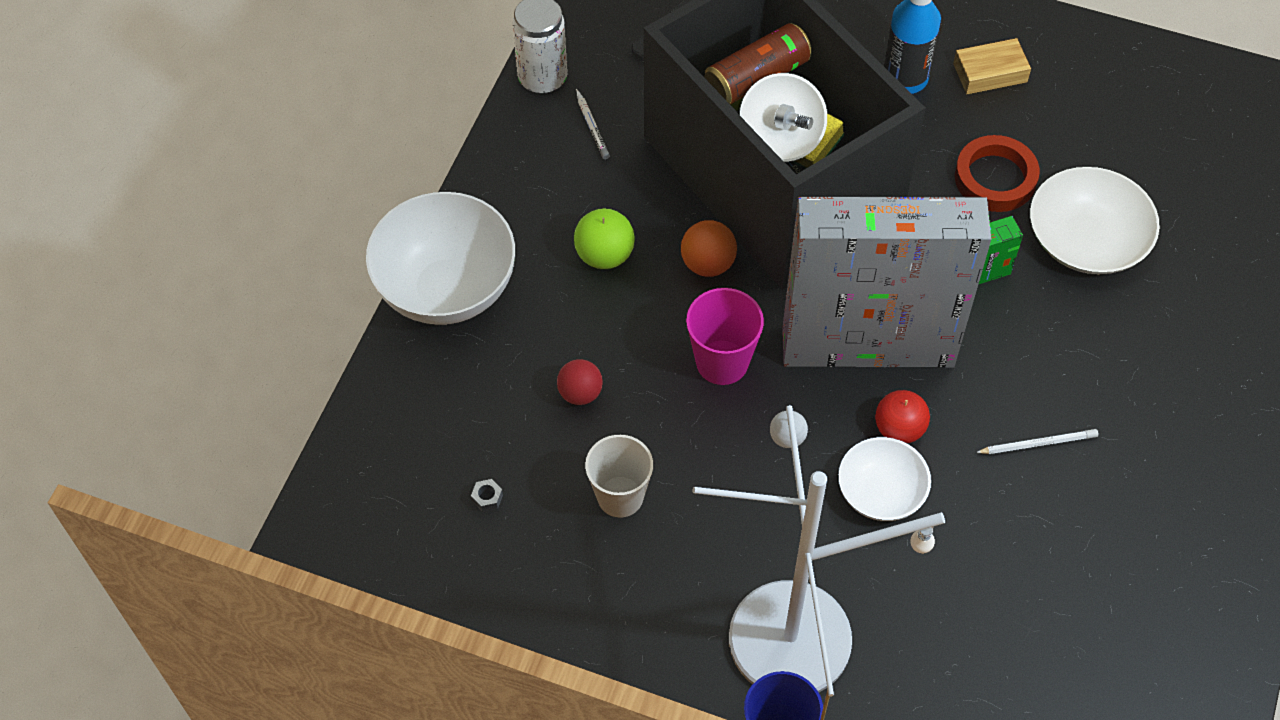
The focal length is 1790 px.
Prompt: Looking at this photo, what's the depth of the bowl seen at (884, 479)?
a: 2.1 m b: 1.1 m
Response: a

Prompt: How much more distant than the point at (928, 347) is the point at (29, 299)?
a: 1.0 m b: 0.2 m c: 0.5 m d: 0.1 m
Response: a

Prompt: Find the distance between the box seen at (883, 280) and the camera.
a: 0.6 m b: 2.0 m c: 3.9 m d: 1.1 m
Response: b

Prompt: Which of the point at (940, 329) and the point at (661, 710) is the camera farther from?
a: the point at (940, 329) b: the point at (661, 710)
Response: a

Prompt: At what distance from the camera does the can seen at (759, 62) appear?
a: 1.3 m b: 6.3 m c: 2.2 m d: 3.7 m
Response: c

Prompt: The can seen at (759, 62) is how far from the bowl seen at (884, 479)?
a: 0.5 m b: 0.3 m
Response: a

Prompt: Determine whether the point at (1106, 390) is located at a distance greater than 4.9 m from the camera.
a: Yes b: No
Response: b

